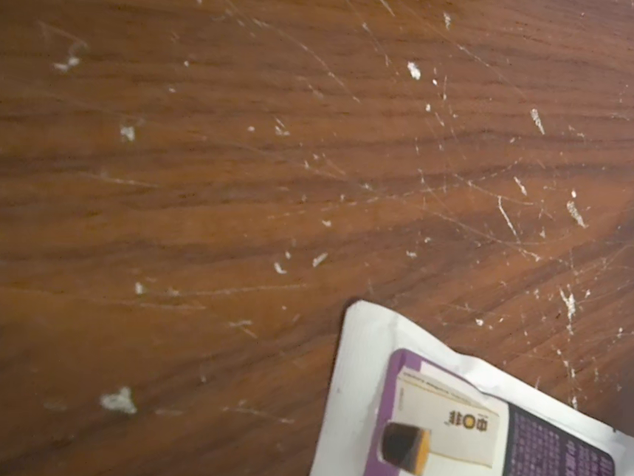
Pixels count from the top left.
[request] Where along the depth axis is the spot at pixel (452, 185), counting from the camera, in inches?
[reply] I'd say 6.1 inches.
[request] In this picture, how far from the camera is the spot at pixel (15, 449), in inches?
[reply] Roughly 3.7 inches.
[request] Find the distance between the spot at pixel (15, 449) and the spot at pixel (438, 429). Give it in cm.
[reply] Around 8.5 centimetres, point to point.
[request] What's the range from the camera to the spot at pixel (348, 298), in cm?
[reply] That's 12.8 centimetres.
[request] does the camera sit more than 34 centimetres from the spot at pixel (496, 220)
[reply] No.
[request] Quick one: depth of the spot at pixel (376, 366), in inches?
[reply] 4.9 inches from the camera.
